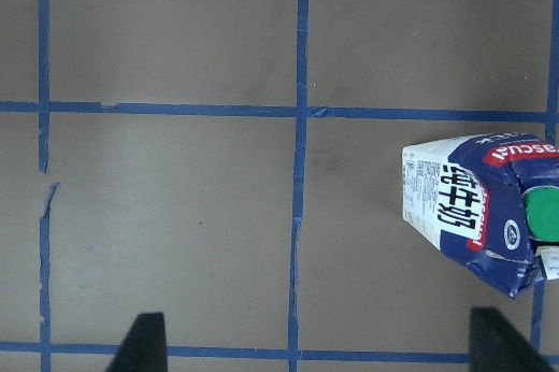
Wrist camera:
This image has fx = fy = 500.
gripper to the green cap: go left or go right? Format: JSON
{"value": "right"}

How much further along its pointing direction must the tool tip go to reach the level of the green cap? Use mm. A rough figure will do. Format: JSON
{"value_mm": 129}

